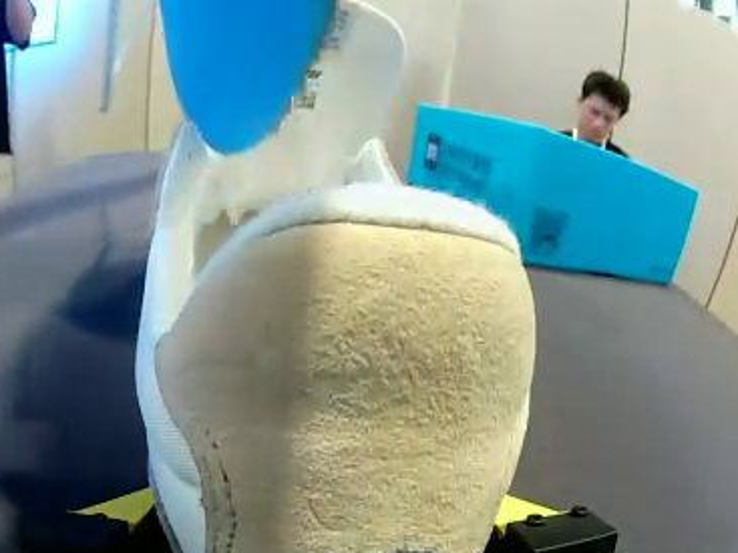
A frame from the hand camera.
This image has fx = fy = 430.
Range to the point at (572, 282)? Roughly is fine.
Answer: 16 inches
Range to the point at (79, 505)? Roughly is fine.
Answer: 4 inches
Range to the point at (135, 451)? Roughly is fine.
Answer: 5 inches
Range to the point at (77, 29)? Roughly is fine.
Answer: 54 inches
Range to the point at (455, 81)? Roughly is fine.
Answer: 70 inches
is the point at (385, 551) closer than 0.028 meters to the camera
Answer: No
